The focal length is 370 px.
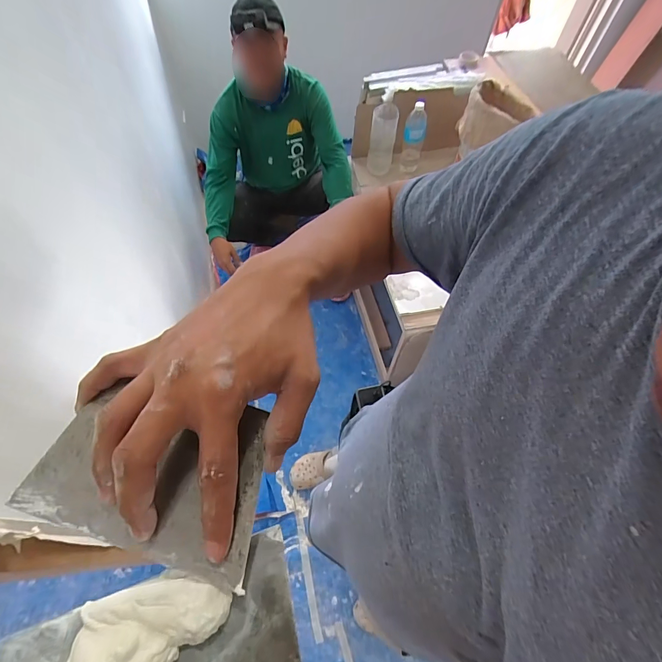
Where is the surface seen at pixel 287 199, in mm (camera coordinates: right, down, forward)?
(-181, -545, 1523)

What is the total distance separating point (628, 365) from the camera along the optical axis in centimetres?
18.5

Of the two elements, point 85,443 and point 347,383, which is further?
point 347,383

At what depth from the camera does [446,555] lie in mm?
293

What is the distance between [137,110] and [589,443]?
1.373 meters

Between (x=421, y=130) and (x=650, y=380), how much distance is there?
1497 millimetres

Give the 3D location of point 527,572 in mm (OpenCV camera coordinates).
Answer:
(121, 149, 226)

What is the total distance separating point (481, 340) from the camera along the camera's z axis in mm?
261

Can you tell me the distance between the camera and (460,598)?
0.933 feet

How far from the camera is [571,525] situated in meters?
0.209

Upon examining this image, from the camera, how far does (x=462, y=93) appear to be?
4.987ft

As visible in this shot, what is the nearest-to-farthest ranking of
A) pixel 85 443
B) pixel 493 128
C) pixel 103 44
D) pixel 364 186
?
pixel 85 443
pixel 103 44
pixel 493 128
pixel 364 186

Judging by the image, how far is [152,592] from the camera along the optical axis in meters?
0.203

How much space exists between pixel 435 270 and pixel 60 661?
37.1 centimetres

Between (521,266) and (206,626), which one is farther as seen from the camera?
(521,266)

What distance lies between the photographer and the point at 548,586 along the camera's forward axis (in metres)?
0.213

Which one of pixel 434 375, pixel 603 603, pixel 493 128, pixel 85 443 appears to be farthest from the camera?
pixel 493 128

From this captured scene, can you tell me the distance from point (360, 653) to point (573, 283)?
4.492 feet

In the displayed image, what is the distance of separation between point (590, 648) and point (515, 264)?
21.6 cm

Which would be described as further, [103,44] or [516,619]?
[103,44]

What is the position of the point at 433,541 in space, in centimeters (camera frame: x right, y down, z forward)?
(8.4, 17.4, 30.3)

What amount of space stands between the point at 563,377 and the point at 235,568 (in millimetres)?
220

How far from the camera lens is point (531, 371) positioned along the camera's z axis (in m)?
0.226
